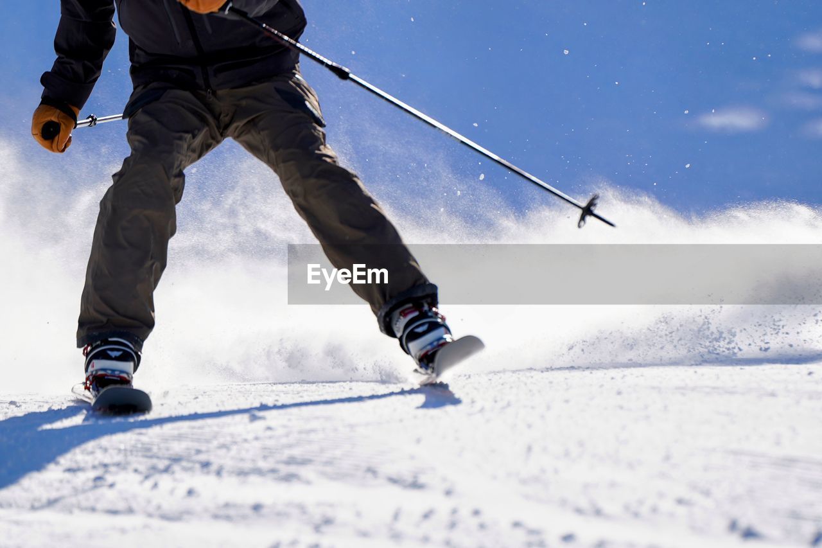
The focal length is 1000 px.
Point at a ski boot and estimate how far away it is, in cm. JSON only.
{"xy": [421, 334], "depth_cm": 267.6}
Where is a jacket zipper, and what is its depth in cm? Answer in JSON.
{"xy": [199, 50], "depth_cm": 301.6}
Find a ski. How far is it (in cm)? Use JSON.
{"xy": [115, 400], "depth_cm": 241.1}
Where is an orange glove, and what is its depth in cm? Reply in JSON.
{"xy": [53, 126], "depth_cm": 316.4}
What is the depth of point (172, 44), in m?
3.012
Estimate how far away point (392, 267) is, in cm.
272.8
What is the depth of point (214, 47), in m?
3.025
